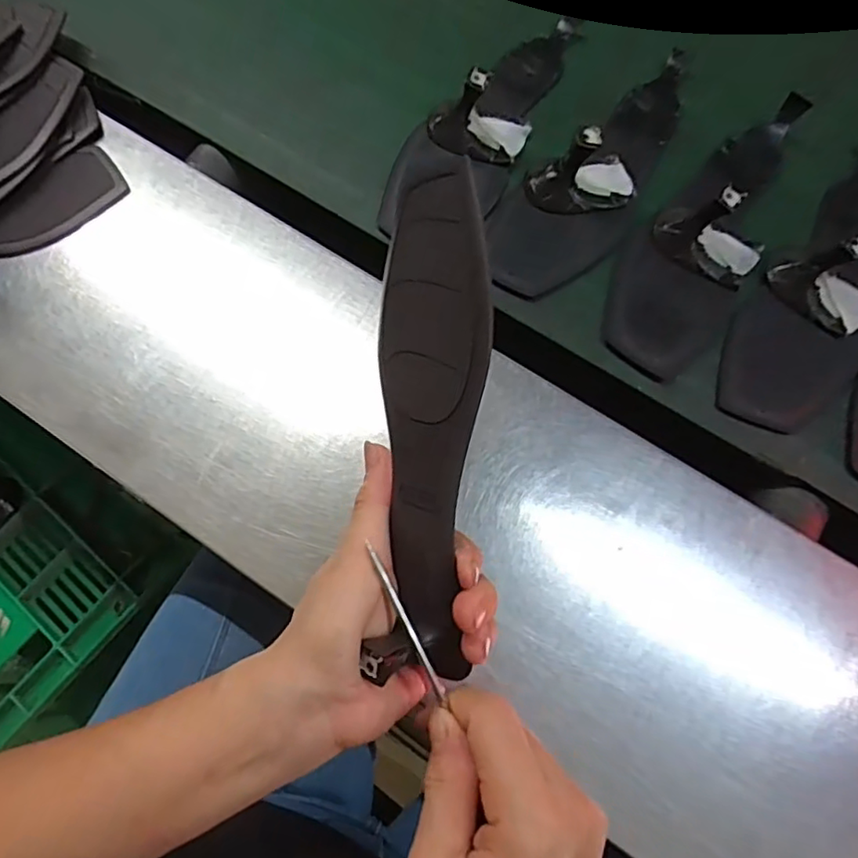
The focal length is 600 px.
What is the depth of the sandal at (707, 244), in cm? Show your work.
Edge pixels: (792, 91), (639, 372)
Real size: about 21.2 cm
Apparent size = sqrt((792 - 639)^2 + (372 - 91)^2) = 320 px
Distance from the camera = focal length * real size / apparent size = 600 * 21.2 / 320 = 39.8 cm
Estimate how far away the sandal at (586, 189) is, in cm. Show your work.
Edge pixels: (682, 49), (498, 287)
Real size: about 20.3 cm
Apparent size = sqrt((682 - 498)^2 + (287 - 49)^2) = 301 px
Distance from the camera = focal length * real size / apparent size = 600 * 20.3 / 301 = 40.5 cm
